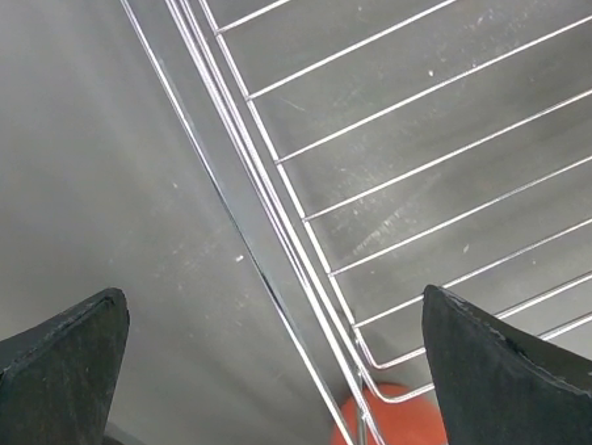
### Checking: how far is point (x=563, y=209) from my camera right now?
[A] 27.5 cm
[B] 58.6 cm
A

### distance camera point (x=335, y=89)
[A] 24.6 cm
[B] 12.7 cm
A

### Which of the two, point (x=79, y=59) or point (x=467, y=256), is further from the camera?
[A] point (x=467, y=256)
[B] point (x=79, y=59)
A

